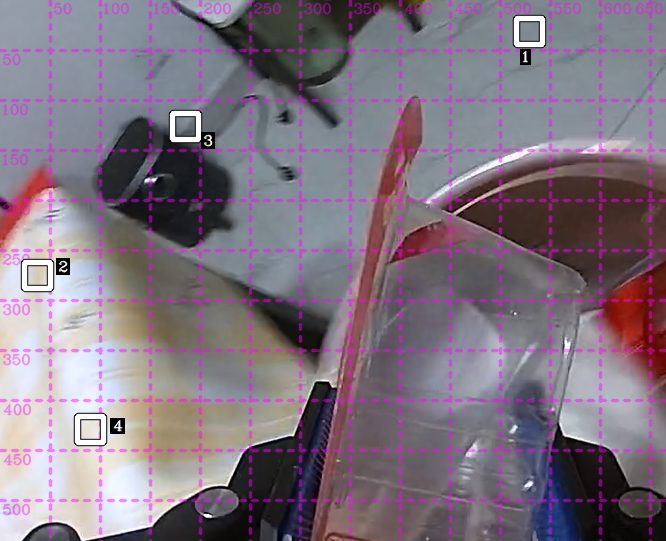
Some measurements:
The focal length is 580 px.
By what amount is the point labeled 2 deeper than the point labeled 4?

around 0.138 metres

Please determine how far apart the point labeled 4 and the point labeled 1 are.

around 1.194 metres

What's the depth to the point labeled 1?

around 1.150 metres

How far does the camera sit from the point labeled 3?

around 1.551 metres

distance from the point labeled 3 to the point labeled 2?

around 1.181 metres

